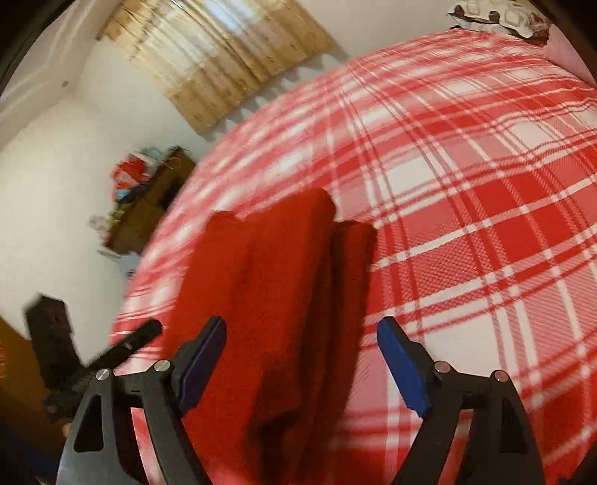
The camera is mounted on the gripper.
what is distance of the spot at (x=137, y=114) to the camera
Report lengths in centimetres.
I'd estimate 159.7 centimetres.
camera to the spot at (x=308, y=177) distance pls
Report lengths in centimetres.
It's 28.9 centimetres away.
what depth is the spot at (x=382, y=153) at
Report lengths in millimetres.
Around 226 millimetres.
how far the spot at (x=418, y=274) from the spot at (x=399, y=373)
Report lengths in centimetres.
~7.8 centimetres
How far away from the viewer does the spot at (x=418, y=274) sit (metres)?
0.137 metres, roughly.
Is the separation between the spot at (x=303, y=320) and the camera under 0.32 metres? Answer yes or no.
yes
